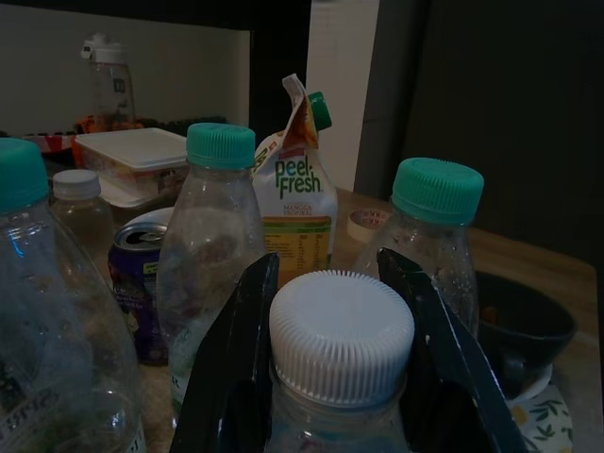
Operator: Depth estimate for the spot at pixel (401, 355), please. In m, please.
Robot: 0.068 m
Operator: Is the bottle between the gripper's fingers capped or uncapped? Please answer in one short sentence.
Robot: The bottle is capped.
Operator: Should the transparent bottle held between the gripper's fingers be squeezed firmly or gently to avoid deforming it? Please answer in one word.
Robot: Gently
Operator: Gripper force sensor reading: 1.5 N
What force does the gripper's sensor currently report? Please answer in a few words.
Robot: 1.5 N
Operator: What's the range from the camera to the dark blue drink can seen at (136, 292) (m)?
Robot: 0.260 m
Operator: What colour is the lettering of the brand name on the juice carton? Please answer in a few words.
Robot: Green
